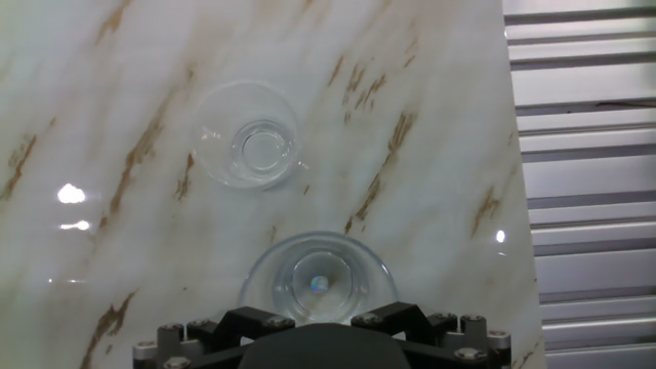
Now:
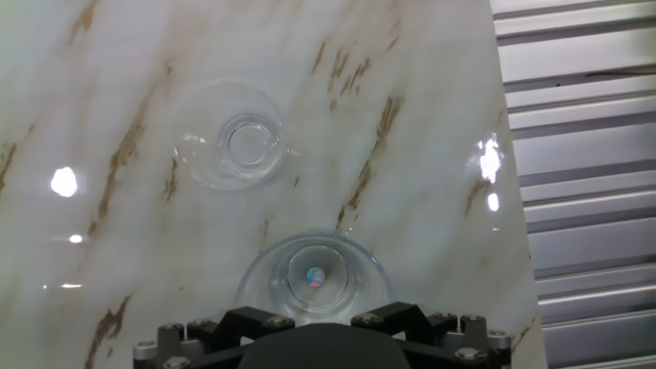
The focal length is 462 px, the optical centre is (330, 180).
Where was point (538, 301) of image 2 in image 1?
[542, 326]
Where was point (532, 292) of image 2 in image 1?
[536, 315]
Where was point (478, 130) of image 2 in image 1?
[488, 151]
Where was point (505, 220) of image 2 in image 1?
[513, 240]
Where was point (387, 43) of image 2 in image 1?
[404, 61]
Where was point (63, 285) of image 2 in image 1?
[68, 280]
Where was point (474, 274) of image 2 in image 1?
[478, 293]
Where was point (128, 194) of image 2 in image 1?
[141, 191]
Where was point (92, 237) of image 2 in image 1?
[101, 232]
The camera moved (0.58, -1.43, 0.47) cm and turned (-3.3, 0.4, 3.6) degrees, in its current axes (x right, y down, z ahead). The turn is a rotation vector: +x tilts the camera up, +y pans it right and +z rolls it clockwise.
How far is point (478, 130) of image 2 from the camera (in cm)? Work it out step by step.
Match in image 1: (488, 151)
Lens distortion: small
Without the rotation = (488, 151) rotated by (3.3, -0.4, -3.6) degrees = (482, 114)
Shift in y = 114 - 130 = -16 px
Pixels from centre = 114 - 180 = -66 px
Depth = (focal length · move down - pixels from centre · move ahead) / shift = (462 · (-1.43) - (-66) · 0.47) / (-16) = (-660.66 - (-31.02)) / (-16) = -629.64 / (-16) = 39.4 cm
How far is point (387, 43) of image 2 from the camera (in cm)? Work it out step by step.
Match in image 1: (404, 61)
Lens distortion: small
Without the rotation = (404, 61) rotated by (3.3, -0.4, -3.6) degrees = (393, 28)
Shift in y = 28 - 43 = -15 px
Pixels from centre = 28 - 180 = -152 px
Depth = (focal length · move down - pixels from centre · move ahead) / shift = (462 · (-1.43) - (-152) · 0.47) / (-15) = (-660.66 - (-71.44)) / (-15) = -589.22 / (-15) = 39.3 cm
